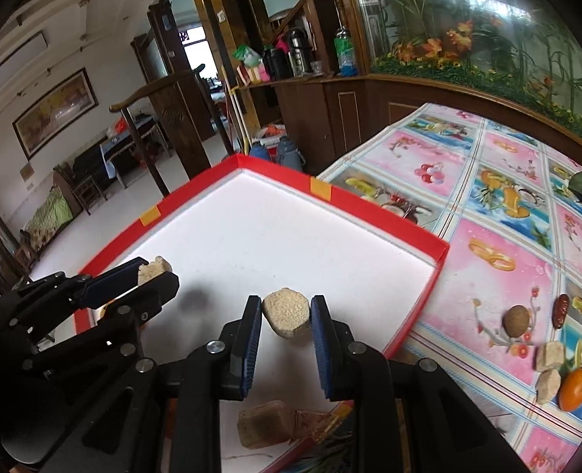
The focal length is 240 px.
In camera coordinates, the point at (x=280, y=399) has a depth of 11.6 cm.
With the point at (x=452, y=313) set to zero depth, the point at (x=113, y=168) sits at 249.5 cm.
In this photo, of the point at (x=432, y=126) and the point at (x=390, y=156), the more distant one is the point at (x=432, y=126).
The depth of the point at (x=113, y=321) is 8.1 cm.
